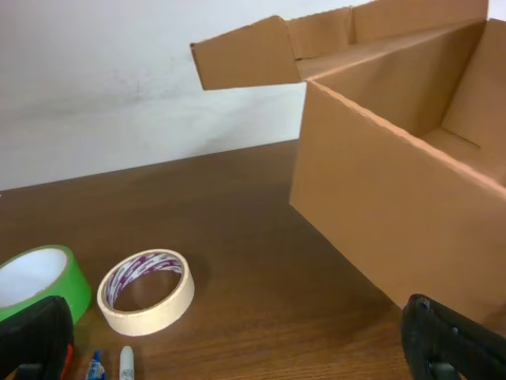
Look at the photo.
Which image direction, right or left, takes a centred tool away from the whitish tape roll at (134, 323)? Right.
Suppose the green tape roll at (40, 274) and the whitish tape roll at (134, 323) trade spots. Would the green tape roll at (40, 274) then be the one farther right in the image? Yes.
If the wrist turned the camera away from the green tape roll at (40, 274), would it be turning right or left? Right.
